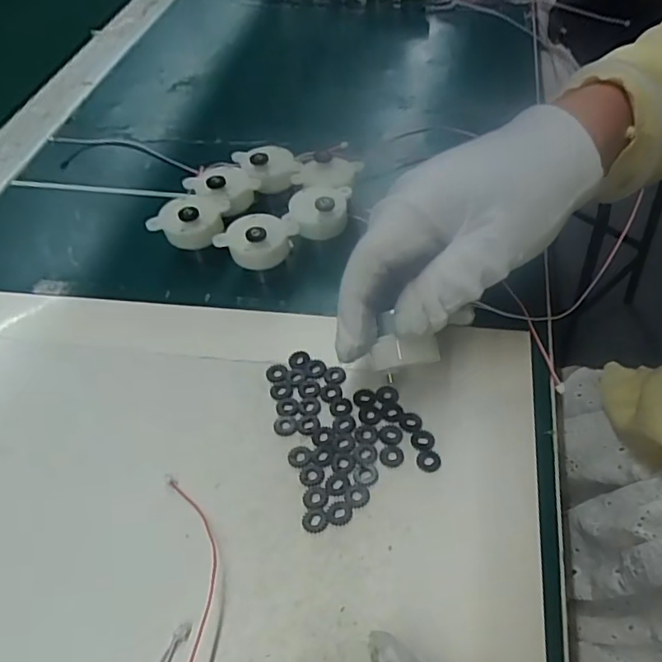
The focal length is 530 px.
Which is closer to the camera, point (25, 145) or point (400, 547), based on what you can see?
point (400, 547)

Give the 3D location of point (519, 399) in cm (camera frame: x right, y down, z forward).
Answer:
(9.2, 3.4, 24.7)

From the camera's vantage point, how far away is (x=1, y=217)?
1.257ft

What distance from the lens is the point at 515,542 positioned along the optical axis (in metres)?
0.195

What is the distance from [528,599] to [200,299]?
0.228 m

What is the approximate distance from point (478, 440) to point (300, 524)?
88 millimetres

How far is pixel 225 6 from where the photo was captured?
58.3 cm

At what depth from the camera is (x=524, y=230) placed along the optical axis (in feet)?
0.754

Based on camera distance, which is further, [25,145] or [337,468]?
[25,145]

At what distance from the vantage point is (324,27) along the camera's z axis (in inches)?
22.30

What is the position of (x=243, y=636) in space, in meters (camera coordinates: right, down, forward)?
(-0.032, 0.113, 0.187)

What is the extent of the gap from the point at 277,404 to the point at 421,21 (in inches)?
17.64

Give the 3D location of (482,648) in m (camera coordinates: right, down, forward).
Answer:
(0.054, 0.114, 0.169)

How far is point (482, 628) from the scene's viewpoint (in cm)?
17.5

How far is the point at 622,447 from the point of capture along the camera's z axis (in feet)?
1.169

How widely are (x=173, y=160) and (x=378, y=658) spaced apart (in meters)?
0.356

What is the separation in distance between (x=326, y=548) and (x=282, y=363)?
10.1cm

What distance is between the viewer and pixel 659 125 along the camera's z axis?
28.7cm

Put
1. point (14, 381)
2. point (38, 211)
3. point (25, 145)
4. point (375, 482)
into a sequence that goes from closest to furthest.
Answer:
point (375, 482) < point (14, 381) < point (38, 211) < point (25, 145)

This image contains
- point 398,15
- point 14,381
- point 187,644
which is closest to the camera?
point 187,644

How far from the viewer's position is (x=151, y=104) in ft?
1.514

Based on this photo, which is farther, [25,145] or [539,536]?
[25,145]

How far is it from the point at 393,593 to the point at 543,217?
17.1cm
